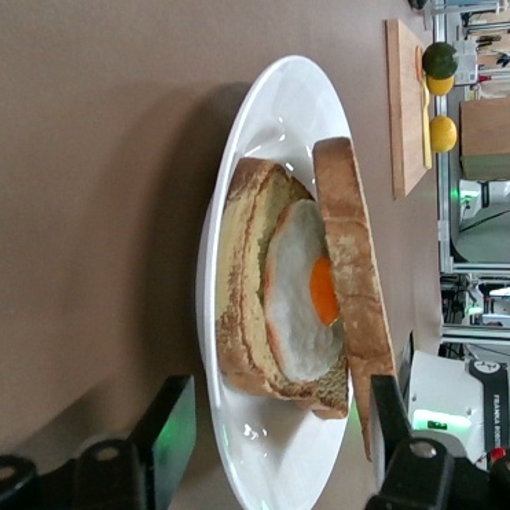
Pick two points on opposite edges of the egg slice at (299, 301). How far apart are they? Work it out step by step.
Real size: about 8.2 cm
Edge pixels: (282, 213), (314, 378)
Apparent size = sqrt((314 - 282)^2 + (378 - 213)^2) = 168 px
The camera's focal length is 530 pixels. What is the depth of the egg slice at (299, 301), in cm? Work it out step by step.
Distance = focal length * real size / apparent size = 530 * 8.2 / 168 = 25.9 cm
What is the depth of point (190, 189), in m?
0.219
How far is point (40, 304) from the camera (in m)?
0.143
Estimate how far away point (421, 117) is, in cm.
93.3
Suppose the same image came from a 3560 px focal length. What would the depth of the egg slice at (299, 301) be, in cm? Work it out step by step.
Distance = focal length * real size / apparent size = 3560 * 8.2 / 168 = 173.8 cm
